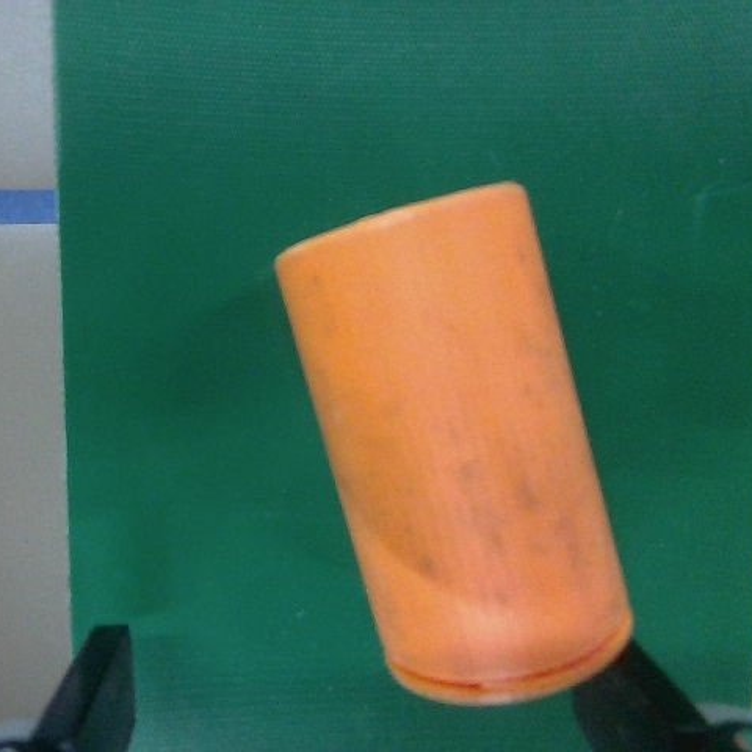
**Question:** Tell me how long the orange cylinder is, end to end. [centimetres] Answer in JSON.
**Answer:** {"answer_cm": 8.2}

**Question:** Quick check: width of the orange cylinder in centimetres? Answer in JSON.
**Answer:** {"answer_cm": 4.4}

